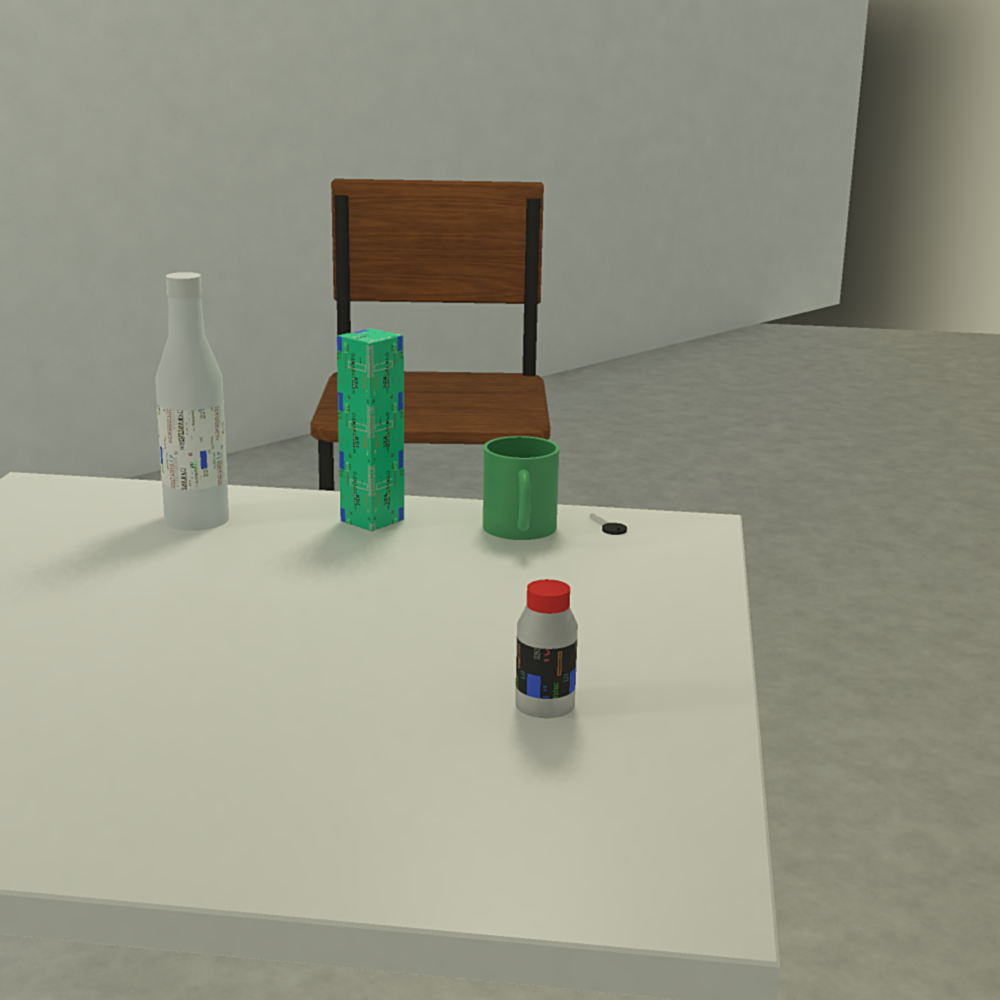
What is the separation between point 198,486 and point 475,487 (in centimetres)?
241.9

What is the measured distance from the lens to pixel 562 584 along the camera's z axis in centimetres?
100.3

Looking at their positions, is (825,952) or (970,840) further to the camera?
(970,840)

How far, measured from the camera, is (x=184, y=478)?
4.343ft

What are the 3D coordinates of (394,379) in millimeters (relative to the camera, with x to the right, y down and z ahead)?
(-96, -110, 1322)

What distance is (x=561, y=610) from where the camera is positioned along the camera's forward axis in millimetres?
990

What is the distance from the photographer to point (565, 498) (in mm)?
3669

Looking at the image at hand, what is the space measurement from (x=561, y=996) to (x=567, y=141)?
10.824ft

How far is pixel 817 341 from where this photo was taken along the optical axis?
211.82 inches

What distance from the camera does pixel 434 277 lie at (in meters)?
2.931

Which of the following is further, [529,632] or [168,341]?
[168,341]

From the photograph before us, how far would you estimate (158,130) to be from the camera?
140.76 inches

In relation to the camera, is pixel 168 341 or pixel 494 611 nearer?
pixel 494 611

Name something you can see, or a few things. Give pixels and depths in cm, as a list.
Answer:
- mug [520,487]: 128.6 cm
- bottle [190,415]: 130.4 cm

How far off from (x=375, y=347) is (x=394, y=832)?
21.38 inches

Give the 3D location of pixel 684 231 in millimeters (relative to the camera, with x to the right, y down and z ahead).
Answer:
(657, -957, 5179)

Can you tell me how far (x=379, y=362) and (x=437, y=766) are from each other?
47.0 centimetres

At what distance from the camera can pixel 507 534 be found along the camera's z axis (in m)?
1.333
